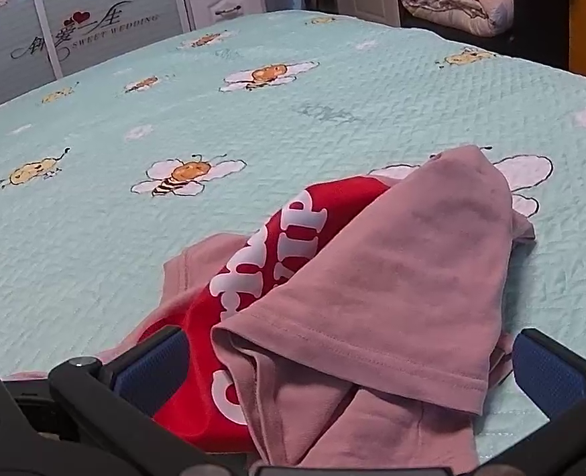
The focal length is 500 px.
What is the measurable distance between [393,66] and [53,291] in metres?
0.60

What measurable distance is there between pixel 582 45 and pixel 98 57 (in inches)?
81.71

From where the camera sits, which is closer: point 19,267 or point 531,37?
point 19,267

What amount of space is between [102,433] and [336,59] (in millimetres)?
876

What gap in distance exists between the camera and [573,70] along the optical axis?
1198 mm

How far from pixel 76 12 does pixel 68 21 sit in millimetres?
58

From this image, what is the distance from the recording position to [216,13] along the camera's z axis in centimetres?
230.2

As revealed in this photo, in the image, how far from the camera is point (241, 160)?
0.58 meters

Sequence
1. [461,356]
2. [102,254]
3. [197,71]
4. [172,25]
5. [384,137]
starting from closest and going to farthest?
[461,356] < [102,254] < [384,137] < [197,71] < [172,25]

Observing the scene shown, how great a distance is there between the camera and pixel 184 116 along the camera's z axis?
0.77 meters

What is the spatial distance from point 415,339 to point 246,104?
56.9cm

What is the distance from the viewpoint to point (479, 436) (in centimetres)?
22.9

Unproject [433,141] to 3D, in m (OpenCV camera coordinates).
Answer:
(0.149, -0.104, 0.515)

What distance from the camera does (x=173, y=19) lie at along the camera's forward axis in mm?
2249

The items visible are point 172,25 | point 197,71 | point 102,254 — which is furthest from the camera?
point 172,25

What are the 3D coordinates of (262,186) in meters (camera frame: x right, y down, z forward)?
(-0.031, -0.052, 0.508)

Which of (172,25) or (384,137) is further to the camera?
(172,25)

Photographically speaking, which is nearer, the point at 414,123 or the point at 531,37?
the point at 414,123

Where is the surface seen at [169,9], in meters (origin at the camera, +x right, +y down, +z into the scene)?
(-0.627, -1.098, 2.219)

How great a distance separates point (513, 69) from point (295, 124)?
33.4 centimetres

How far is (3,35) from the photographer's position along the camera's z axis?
1.97m

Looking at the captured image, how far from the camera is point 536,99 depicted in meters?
0.56

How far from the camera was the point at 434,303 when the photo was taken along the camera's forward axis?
278 mm
